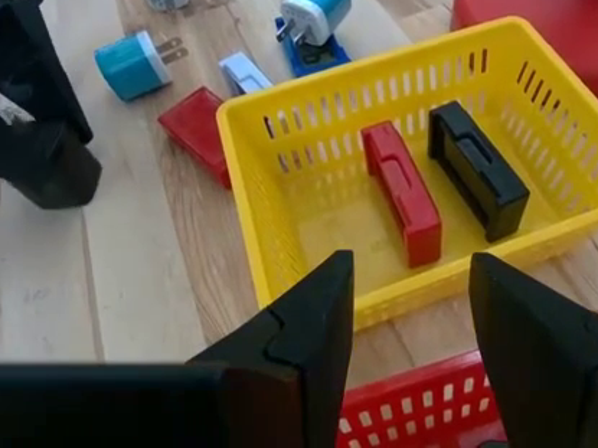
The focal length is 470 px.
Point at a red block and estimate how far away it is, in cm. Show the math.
Location: (401, 192)
Opposite edges: (388, 200), (424, 184)
Span in the image = sqrt((424 - 388)^2 + (200 - 184)^2) = 39 px
True span ≈ 1.7 cm
Distance = focal length * true span / span in the image = 470 * 1.7 / 39 = 20.5 cm
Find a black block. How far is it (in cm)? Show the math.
Location: (477, 169)
Opposite edges: (434, 108), (517, 228)
Span in the image = sqrt((517 - 434)^2 + (228 - 108)^2) = 146 px
True span ≈ 6.8 cm
Distance = focal length * true span / span in the image = 470 * 6.8 / 146 = 21.9 cm
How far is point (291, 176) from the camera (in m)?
0.246
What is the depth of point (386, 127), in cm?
22.0
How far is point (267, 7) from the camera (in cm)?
34.4
